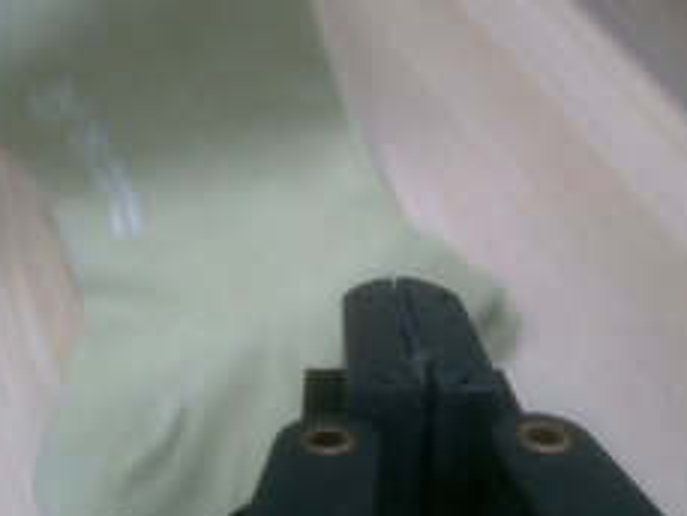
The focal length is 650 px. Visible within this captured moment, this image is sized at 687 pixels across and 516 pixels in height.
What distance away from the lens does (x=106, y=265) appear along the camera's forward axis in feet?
0.513

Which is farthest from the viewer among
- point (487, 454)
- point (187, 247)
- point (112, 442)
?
point (187, 247)

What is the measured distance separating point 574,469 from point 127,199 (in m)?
0.131

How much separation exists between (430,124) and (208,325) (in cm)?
8.0

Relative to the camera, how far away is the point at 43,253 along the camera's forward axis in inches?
6.39

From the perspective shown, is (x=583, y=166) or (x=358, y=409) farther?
(x=583, y=166)

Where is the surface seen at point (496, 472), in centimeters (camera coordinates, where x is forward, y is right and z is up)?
(6.3, 1.5, -2.1)

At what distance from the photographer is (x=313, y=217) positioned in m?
0.161

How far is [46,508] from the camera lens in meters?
0.130

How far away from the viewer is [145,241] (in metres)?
0.157

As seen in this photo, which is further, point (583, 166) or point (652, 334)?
point (583, 166)

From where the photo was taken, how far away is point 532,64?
18.6cm

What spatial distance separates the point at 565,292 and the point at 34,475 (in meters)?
0.123

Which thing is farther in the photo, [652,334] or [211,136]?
[211,136]

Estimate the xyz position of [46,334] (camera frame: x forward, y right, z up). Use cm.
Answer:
(15.1, -7.0, -1.8)

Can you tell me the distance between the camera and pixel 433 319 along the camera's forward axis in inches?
3.35

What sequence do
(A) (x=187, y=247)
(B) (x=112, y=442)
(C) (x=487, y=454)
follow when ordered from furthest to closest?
1. (A) (x=187, y=247)
2. (B) (x=112, y=442)
3. (C) (x=487, y=454)

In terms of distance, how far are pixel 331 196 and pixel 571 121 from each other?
0.221 feet

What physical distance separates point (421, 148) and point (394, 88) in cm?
2.3

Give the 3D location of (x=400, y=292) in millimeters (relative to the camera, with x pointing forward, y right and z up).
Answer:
(92, 8, -5)

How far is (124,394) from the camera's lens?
14.1cm

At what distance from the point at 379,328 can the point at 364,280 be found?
66 millimetres

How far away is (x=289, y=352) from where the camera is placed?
0.137 m
